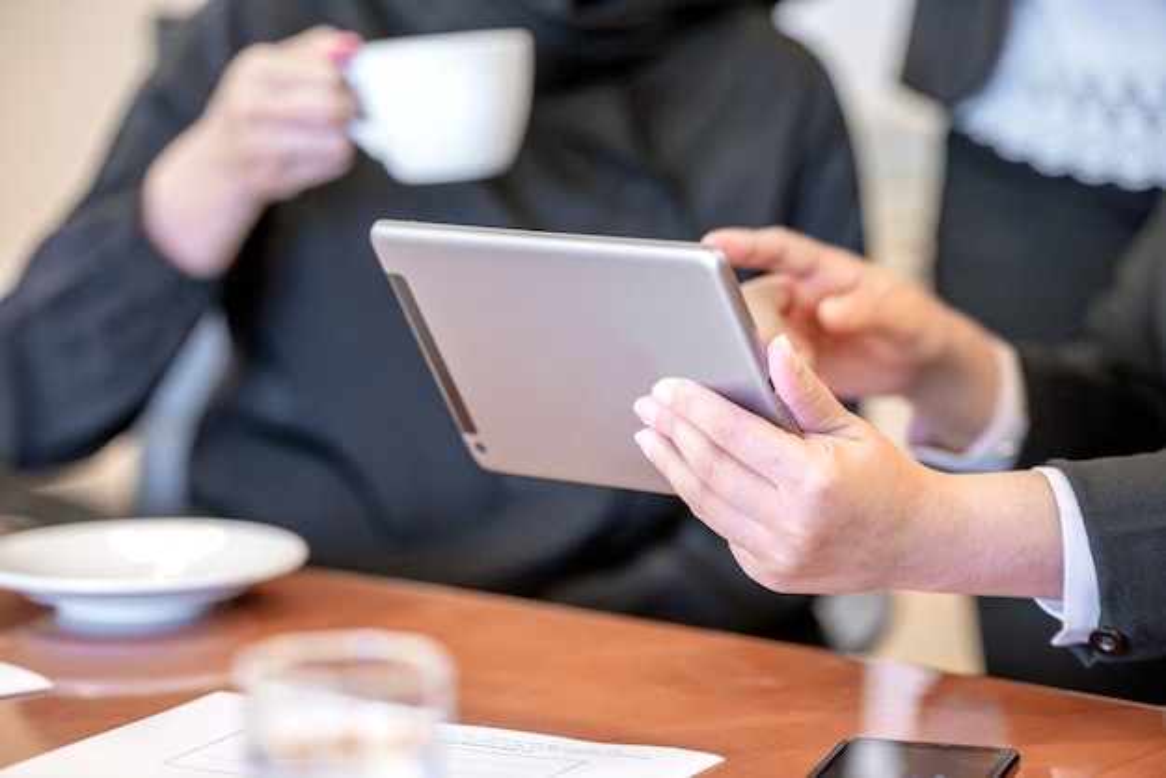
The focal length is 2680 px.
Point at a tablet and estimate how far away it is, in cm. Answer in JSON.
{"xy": [569, 339], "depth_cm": 121.0}
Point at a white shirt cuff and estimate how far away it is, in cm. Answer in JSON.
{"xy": [1075, 568], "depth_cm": 120.8}
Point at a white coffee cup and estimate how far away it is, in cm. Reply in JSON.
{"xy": [444, 103], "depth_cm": 141.5}
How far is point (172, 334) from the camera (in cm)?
161.8
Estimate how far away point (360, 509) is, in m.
1.638
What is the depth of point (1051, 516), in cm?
120.4
